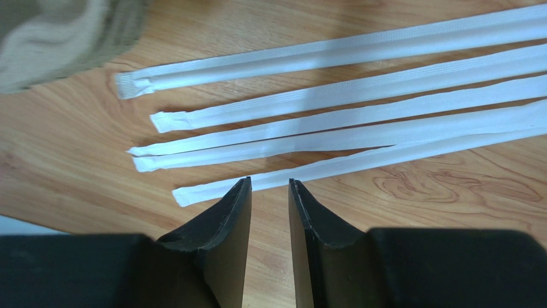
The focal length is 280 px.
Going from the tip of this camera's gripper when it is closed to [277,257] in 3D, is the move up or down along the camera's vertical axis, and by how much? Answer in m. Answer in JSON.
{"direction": "down", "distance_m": 0.061}

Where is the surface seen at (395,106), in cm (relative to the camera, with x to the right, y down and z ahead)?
(6.1, -2.3, 13.4)

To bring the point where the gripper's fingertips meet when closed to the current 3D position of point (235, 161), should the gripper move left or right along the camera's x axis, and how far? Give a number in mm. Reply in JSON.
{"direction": "left", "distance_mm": 21}

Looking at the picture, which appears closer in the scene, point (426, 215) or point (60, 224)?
point (426, 215)

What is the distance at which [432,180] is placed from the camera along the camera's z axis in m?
0.15

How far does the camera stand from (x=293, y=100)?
0.470 feet

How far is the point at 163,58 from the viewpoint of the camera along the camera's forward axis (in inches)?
5.92

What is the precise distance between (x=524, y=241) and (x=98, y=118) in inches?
8.21

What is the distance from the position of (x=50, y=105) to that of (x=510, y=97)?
0.26 m

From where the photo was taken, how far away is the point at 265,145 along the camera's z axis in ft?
0.53

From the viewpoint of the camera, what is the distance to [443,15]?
114mm

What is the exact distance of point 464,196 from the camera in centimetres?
15.1

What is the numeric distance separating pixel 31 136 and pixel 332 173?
21.9 centimetres

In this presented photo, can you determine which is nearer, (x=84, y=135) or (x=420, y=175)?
(x=420, y=175)

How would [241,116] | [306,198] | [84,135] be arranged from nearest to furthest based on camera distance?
[306,198] < [241,116] < [84,135]

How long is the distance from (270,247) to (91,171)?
0.15m

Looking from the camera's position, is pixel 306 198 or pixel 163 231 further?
pixel 163 231

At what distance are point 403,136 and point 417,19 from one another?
0.05m

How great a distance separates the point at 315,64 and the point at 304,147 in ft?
0.15

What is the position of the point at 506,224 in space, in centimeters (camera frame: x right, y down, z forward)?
(13.3, 4.0, 15.3)

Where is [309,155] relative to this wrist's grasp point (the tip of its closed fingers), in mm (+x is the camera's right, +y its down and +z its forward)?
(23, -16, 10)

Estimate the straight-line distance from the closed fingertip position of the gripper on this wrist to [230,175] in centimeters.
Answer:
3.9

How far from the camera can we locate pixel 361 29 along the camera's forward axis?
123mm

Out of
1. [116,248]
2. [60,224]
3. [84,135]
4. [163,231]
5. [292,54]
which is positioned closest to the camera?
[116,248]

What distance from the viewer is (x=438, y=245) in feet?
0.11

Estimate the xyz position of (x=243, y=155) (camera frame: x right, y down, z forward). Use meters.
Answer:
(-0.016, 0.001, 0.167)

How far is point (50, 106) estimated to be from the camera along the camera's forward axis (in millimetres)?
185
